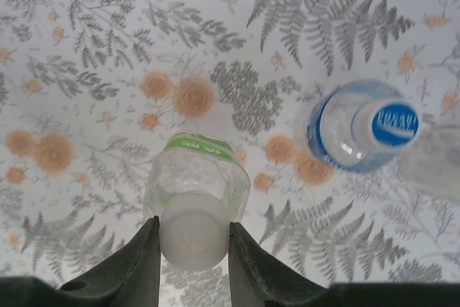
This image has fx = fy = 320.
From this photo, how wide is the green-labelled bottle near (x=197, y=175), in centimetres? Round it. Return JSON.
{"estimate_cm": 6}
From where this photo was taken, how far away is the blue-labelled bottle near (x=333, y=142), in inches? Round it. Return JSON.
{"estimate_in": 9}
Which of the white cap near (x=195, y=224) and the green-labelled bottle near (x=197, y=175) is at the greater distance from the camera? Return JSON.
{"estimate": "green-labelled bottle"}
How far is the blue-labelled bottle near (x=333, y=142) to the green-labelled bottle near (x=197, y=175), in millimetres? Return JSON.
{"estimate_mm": 107}
